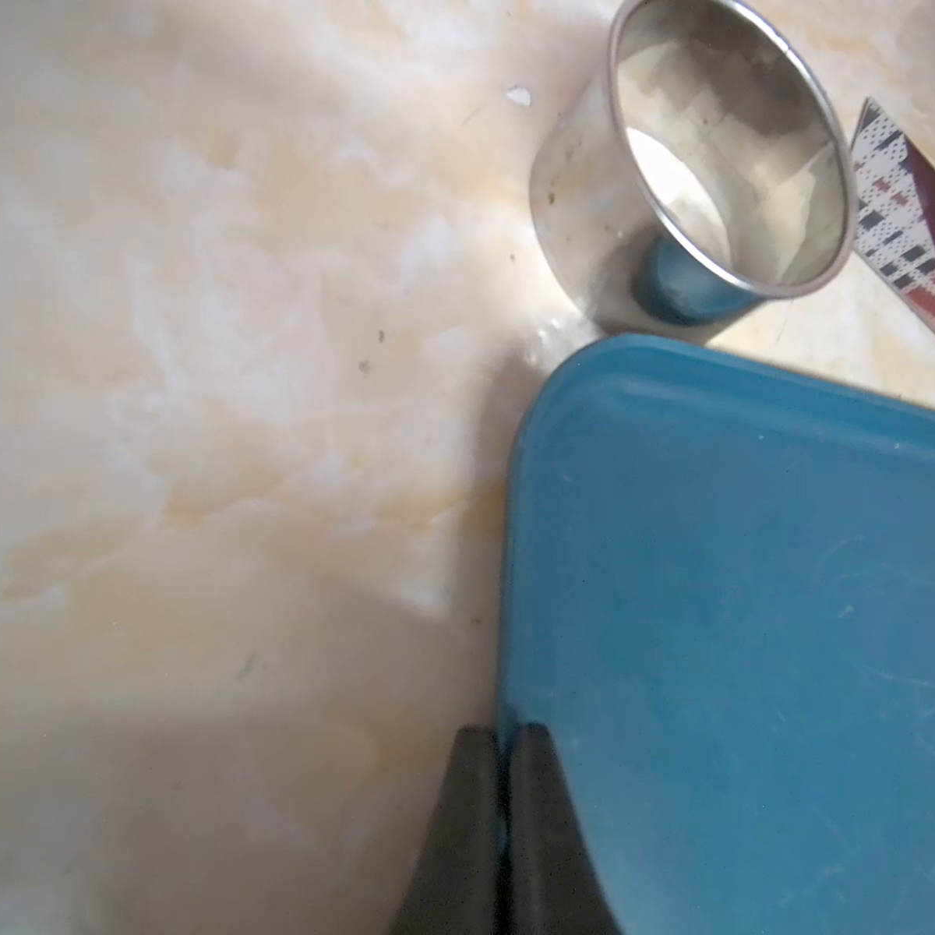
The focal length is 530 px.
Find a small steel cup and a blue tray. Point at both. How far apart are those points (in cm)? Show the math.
Small steel cup: pixel (693, 189), depth ≈ 15.5 cm
Blue tray: pixel (844, 608), depth ≈ 13.6 cm
Offset in the image plane ≈ 11.6 cm
Depth offset = 15.5 − 13.6 = 1.9 cm
Total distance = √(offset in the image plane² + depth offset²) = √(11.6² + 1.9²) = 11.8 cm
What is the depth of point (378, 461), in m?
0.10
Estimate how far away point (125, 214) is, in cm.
9.6
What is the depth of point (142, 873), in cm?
8.0
